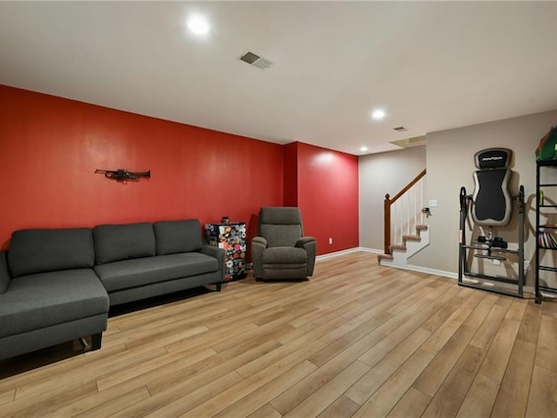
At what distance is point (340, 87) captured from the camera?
2.84 meters

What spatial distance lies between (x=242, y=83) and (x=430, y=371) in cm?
312

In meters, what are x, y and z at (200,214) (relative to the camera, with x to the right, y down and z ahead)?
(-1.31, 0.09, 4.36)

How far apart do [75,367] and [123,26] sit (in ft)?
8.54

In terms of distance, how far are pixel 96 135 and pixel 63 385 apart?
9.25ft

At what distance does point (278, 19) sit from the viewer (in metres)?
1.80

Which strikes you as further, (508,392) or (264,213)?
(264,213)

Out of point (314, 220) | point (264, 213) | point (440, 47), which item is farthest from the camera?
point (314, 220)

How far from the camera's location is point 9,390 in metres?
1.79

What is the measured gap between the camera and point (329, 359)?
207 cm

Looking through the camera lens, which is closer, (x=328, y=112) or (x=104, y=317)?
(x=104, y=317)

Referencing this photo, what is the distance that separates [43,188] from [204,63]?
8.00ft

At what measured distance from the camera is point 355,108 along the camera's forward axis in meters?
3.43

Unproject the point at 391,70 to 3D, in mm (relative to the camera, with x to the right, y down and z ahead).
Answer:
(1093, -1337, 2444)

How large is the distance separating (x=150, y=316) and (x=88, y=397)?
1.20m

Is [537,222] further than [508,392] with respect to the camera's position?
Yes

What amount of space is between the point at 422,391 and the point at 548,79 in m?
3.27

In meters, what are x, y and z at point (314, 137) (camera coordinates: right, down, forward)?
(0.70, -1.37, 4.93)

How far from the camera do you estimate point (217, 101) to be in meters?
3.26

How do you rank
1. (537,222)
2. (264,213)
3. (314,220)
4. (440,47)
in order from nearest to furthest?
1. (440,47)
2. (537,222)
3. (264,213)
4. (314,220)

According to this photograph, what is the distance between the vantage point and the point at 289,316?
286 cm

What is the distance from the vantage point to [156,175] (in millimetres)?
3904

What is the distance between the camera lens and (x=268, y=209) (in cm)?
476
